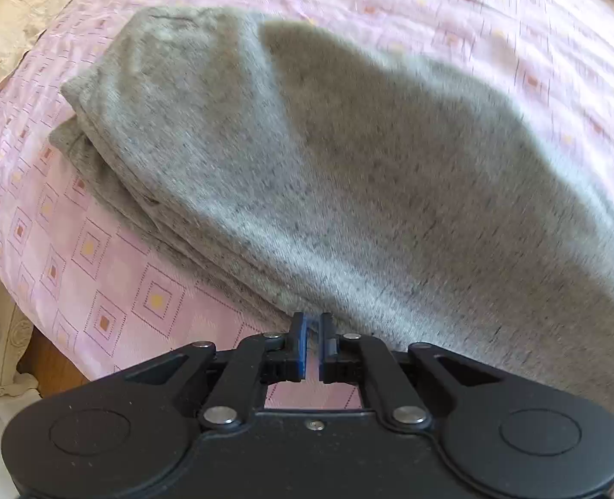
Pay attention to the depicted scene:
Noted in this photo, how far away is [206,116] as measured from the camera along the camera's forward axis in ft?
0.593

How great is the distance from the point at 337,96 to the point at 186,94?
9.8 centimetres

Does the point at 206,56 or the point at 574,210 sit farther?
the point at 206,56

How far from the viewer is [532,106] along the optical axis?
0.654 feet

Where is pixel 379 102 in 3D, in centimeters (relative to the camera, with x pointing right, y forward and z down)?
(4.3, 17.6, -8.8)

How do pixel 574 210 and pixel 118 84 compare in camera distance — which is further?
pixel 118 84

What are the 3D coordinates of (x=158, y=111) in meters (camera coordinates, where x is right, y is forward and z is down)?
(-0.098, 0.180, -0.089)

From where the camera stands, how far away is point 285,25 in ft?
0.613

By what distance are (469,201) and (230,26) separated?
0.202 meters

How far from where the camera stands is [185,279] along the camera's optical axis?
203 mm

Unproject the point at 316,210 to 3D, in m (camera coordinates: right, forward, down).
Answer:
(0.005, 0.184, -0.022)

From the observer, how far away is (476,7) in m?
0.224

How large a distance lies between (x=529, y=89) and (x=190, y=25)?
0.286m

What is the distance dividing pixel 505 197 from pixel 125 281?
0.262 metres

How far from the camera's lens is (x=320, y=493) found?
0.041 metres

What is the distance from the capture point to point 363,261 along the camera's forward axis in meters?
0.181

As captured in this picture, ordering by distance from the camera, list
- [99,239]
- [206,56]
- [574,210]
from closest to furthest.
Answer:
[574,210] < [206,56] < [99,239]

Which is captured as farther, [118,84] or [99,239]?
[99,239]

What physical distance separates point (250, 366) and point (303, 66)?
0.611ft

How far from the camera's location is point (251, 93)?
0.590ft

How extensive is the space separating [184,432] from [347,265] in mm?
140

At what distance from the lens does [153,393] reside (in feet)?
0.211

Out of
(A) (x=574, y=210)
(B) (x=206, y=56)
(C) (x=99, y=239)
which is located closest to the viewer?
(A) (x=574, y=210)
